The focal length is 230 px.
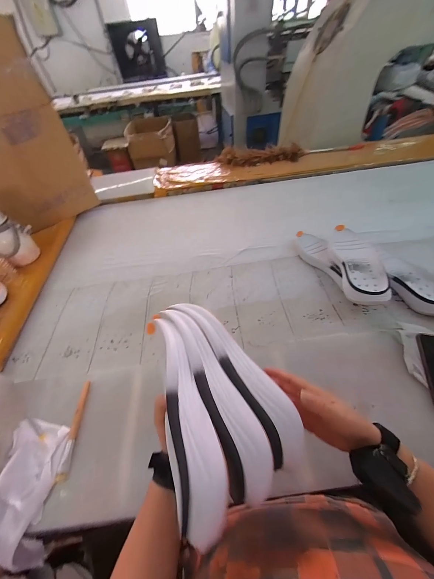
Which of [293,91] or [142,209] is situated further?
[293,91]

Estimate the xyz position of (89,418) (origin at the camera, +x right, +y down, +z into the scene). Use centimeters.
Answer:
(-25.8, 25.9, 46.7)

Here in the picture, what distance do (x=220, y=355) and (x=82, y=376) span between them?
40.8 cm

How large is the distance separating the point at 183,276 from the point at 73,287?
0.352m

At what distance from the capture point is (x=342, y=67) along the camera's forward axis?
96.6cm

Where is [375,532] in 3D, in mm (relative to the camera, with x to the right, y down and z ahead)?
(176, 270, 257)

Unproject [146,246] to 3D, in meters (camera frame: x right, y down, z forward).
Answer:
(-0.282, -0.170, 0.925)

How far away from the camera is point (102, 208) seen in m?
1.004

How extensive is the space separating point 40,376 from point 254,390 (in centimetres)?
54.7

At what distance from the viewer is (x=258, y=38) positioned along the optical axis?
63.23 inches

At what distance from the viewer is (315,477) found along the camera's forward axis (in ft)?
1.234

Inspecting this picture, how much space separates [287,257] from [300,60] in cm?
112.6

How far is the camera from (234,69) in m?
1.746

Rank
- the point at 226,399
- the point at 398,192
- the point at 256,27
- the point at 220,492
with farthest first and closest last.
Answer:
the point at 256,27 → the point at 398,192 → the point at 226,399 → the point at 220,492

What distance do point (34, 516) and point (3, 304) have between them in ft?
1.739

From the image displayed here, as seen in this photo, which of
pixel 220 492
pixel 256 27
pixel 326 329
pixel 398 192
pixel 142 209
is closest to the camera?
pixel 220 492

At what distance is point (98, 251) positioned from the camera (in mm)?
885

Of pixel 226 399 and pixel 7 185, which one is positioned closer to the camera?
pixel 226 399

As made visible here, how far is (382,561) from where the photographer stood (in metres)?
0.210

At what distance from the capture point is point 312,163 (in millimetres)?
1124

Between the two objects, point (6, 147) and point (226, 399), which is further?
point (6, 147)

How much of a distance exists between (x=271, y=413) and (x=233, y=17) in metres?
2.382

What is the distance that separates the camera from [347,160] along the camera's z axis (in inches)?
46.38
